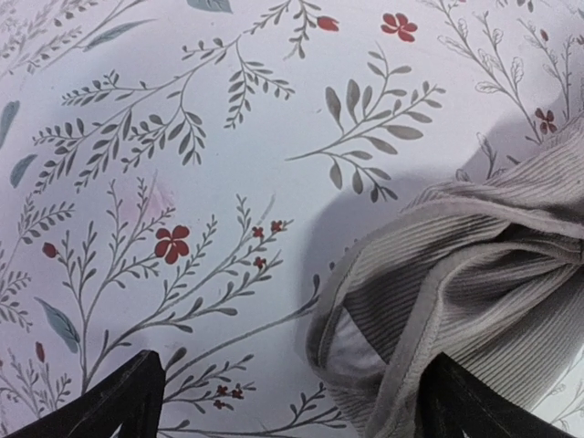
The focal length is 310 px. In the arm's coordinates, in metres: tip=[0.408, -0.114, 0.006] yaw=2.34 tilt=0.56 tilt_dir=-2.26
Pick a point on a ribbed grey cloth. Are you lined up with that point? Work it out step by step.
Ribbed grey cloth: at (473, 277)
Spot straight below the gripper: (291, 366)
Offset right in the image ≈ 0.064 m
Offset up in the image ≈ 0.030 m
Image right, in the arm's axes = (cos(yaw), sin(yaw)) = (cos(2.34), sin(2.34)) = (-0.696, 0.718)
Image up, in the arm's axes = (-sin(yaw), cos(yaw)) = (-0.718, -0.696)
Move = offset right · image right + offset up · image up = 0.064 · (-0.696, 0.718) + 0.030 · (-0.718, -0.696) = (-0.066, 0.025) m
Goal = tip + move = (0.408, -0.114) + (-0.066, 0.025) = (0.342, -0.089) m
Length of the move = √((-0.066)² + 0.025²) = 0.071 m
Lined up (within 0.02 m)? 0.071 ≥ 0.02, so no
